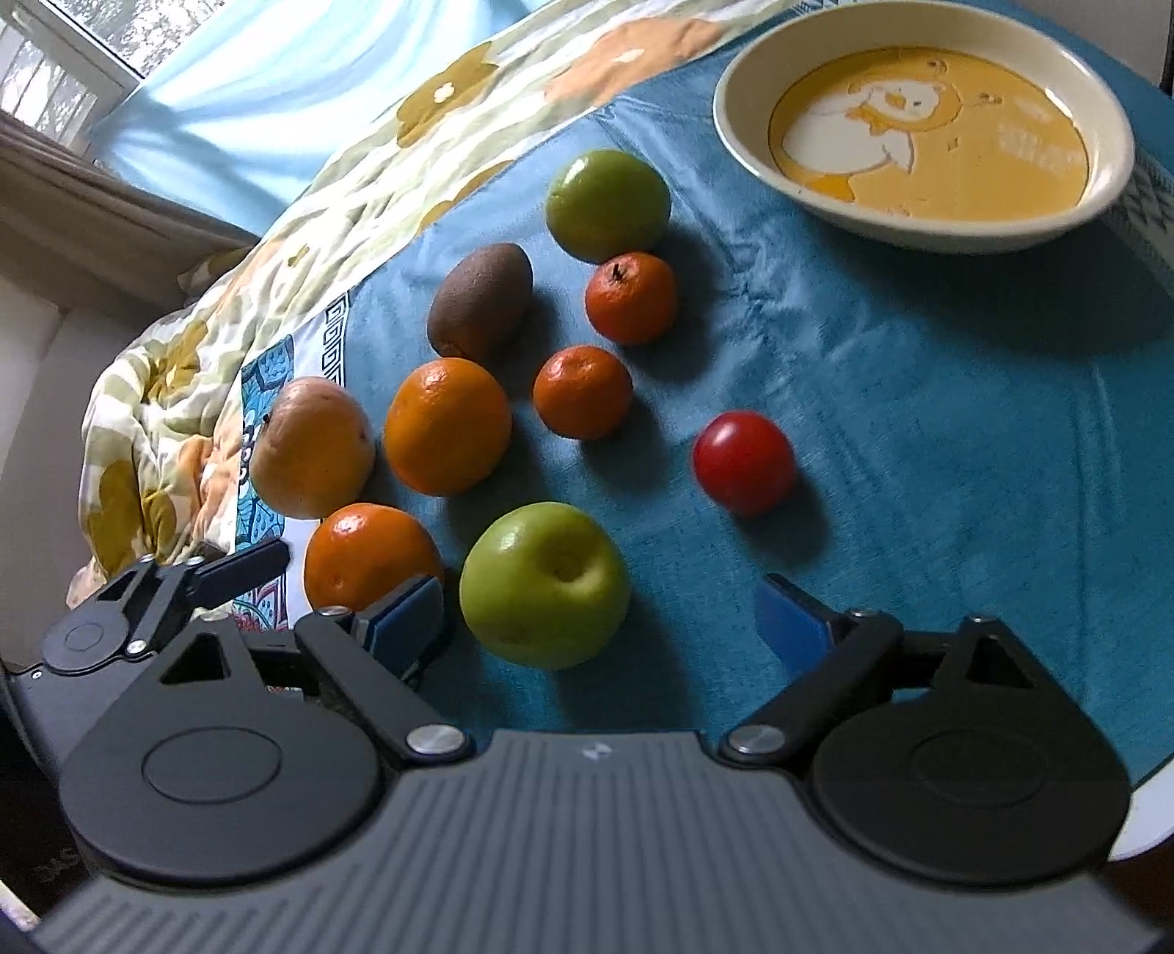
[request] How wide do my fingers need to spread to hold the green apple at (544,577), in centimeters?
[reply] 5.3
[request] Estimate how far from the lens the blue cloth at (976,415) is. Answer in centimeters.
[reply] 14.9
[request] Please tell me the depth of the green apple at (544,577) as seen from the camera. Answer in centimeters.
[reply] 15.6
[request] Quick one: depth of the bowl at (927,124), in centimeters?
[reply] 19.2
